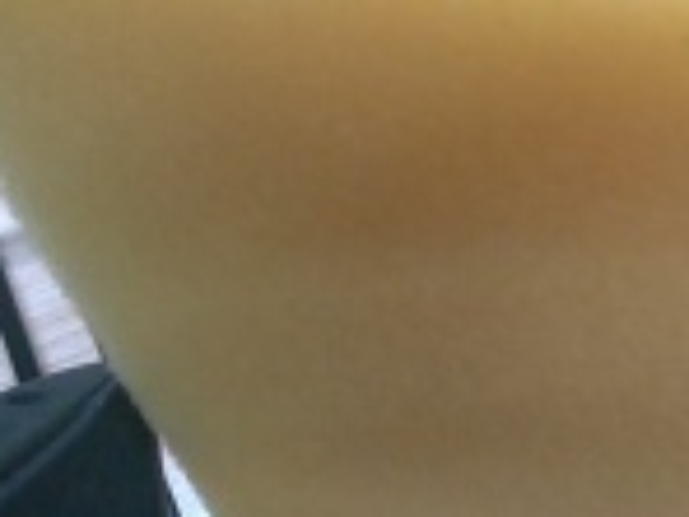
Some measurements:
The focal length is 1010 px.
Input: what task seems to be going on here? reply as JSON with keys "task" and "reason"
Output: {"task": "unclear", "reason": "something very close to the camera blocks most of the view"}
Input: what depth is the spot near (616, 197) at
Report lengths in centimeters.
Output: Approximately 5.0 cm.
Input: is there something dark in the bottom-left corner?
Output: Yes, a dark, nearly black object shows in the bottom-left corner.
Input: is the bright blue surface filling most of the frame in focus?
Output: The surface filling most of the frame is yellowish-brown, not bright blue, and it's blurry.
